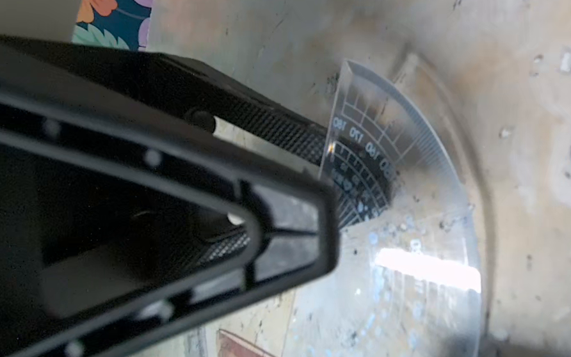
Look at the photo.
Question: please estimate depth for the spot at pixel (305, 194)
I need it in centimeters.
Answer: 7.1 cm.

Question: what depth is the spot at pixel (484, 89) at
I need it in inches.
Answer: 3.2 in.

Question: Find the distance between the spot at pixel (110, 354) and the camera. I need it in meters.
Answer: 0.083 m.

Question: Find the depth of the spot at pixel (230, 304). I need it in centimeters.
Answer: 8.0 cm.

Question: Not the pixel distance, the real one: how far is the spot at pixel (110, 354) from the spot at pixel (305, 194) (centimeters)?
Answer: 4.1 cm.

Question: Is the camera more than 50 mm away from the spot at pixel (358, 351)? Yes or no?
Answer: Yes.

